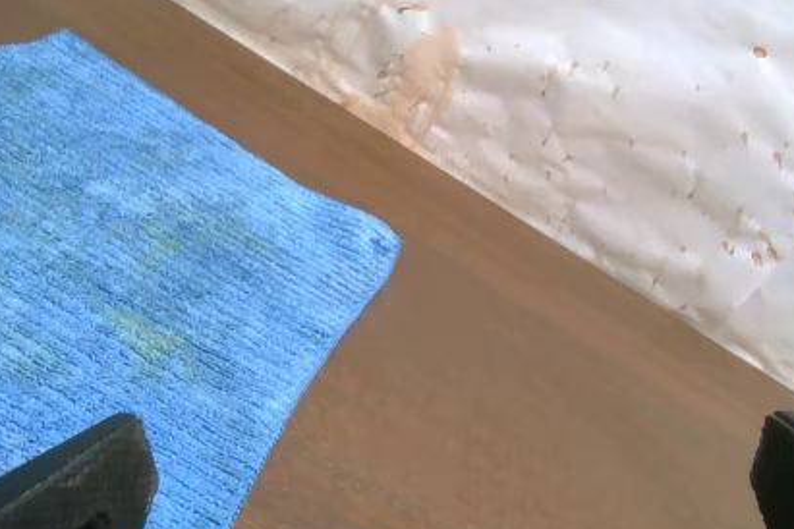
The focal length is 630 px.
how far to the blue cloth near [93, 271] from the fingertips
Use millimeters. Answer in JSON. -> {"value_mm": 276}
